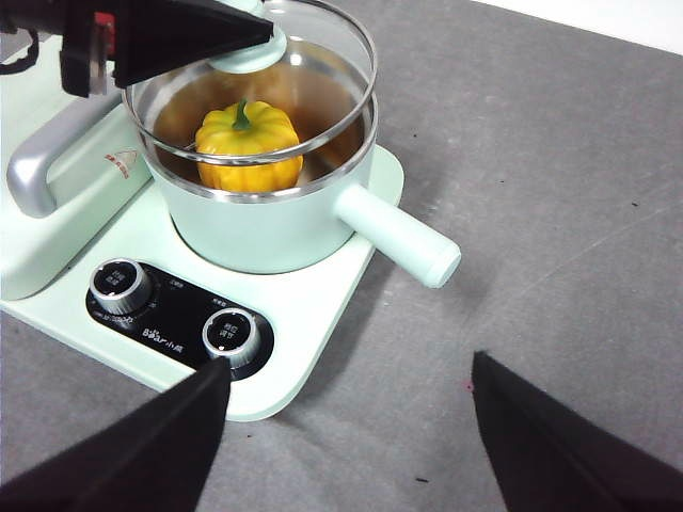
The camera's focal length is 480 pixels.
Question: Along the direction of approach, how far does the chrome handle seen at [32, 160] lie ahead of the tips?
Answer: 201 mm.

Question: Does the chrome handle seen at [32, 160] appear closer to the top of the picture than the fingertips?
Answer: Yes.

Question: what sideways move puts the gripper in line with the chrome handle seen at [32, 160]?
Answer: Left by 200 mm.

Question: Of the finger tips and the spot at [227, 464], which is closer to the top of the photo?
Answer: The finger tips.

